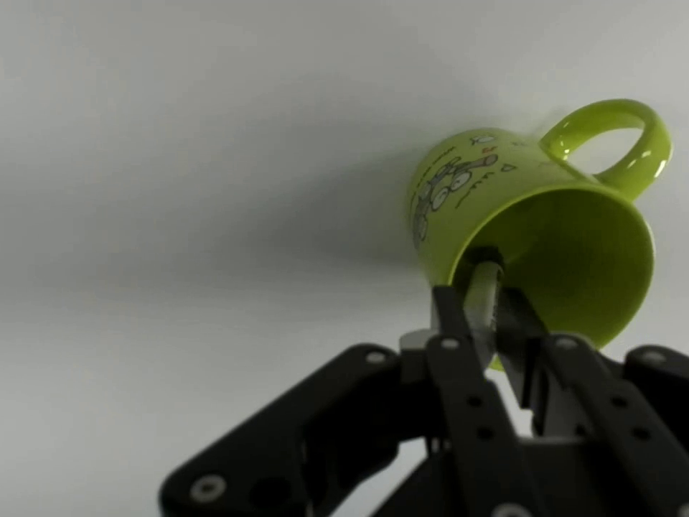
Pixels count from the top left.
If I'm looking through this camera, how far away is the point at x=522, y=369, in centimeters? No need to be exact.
The point at x=522, y=369 lies at roughly 14 cm from the camera.
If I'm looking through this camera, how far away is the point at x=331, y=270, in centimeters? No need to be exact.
The point at x=331, y=270 lies at roughly 29 cm from the camera.
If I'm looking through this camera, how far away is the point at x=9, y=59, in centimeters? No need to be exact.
The point at x=9, y=59 lies at roughly 24 cm from the camera.
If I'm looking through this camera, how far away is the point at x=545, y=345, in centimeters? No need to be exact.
The point at x=545, y=345 lies at roughly 12 cm from the camera.
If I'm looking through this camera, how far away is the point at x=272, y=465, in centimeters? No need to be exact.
The point at x=272, y=465 lies at roughly 9 cm from the camera.
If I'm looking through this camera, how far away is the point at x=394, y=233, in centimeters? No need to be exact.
The point at x=394, y=233 lies at roughly 28 cm from the camera.
